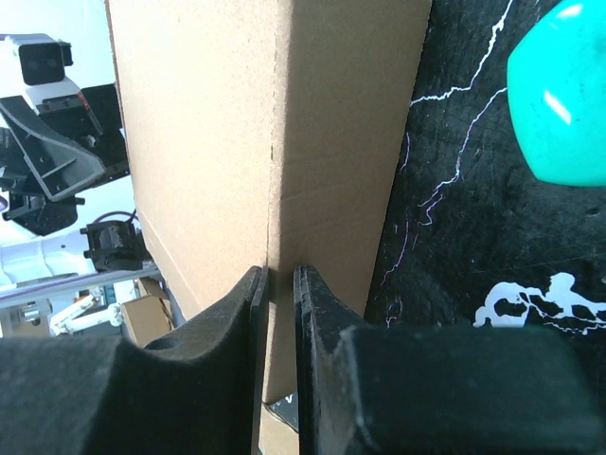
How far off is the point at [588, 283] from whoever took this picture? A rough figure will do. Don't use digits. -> ten centimetres
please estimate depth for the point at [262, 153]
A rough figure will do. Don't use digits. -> thirteen centimetres
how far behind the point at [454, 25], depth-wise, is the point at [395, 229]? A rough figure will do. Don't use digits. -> four centimetres
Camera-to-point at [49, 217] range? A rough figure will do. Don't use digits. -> forty-eight centimetres
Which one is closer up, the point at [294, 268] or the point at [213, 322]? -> the point at [213, 322]
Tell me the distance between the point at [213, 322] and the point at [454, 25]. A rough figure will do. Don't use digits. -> twelve centimetres
